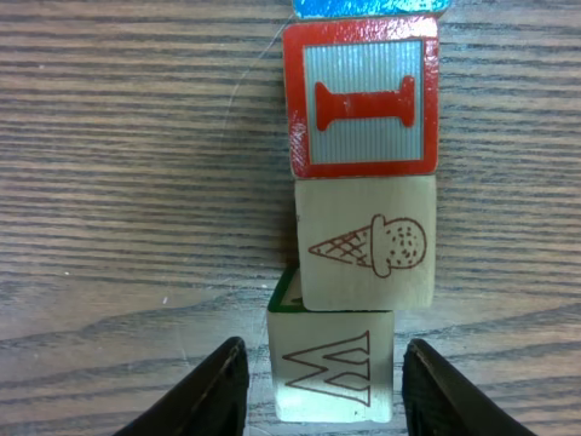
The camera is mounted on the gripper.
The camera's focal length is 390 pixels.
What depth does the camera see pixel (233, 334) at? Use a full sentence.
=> Pixel (233, 334) appears at a camera distance of 128 millimetres.
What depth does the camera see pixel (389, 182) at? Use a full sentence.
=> Pixel (389, 182) appears at a camera distance of 79 millimetres.
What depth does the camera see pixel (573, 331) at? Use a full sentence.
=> Pixel (573, 331) appears at a camera distance of 112 millimetres.
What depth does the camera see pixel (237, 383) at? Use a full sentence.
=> Pixel (237, 383) appears at a camera distance of 89 millimetres.
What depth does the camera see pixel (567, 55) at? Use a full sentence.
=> Pixel (567, 55) appears at a camera distance of 93 millimetres.
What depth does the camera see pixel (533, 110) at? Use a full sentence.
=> Pixel (533, 110) appears at a camera distance of 98 millimetres.
